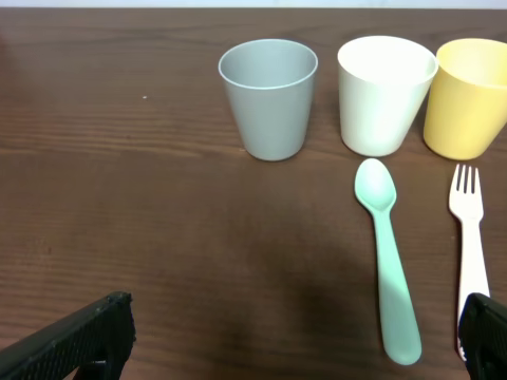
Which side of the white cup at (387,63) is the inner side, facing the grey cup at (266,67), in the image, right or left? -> Left.
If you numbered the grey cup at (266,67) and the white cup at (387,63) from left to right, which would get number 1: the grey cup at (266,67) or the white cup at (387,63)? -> The grey cup.
